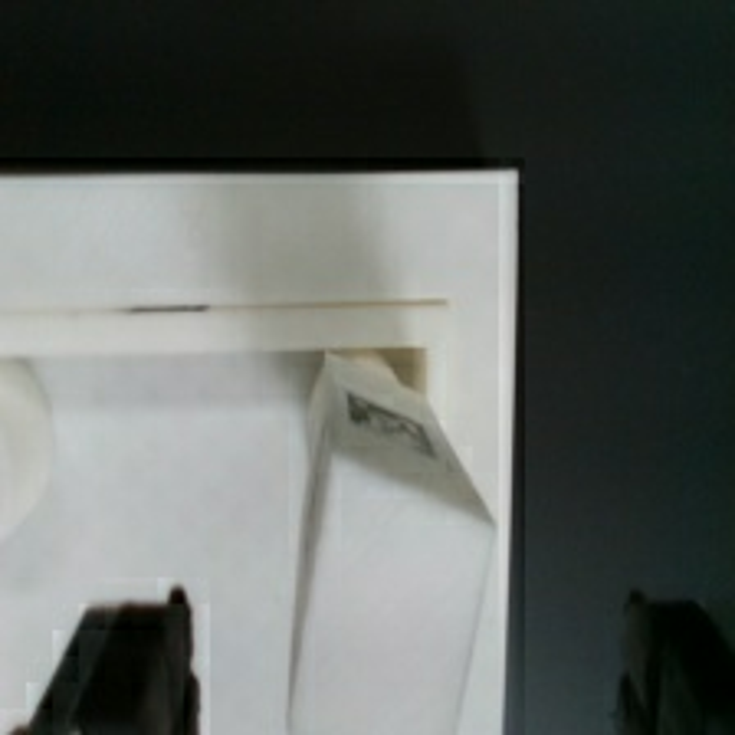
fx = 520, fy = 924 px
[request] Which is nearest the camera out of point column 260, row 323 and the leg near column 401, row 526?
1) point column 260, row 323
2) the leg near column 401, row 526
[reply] 2)
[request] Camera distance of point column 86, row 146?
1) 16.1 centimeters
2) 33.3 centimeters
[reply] 1)
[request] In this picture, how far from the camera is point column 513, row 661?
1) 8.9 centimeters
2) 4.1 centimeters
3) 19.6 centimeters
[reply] 3)
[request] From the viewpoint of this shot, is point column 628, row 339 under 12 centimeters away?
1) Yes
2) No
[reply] 2)
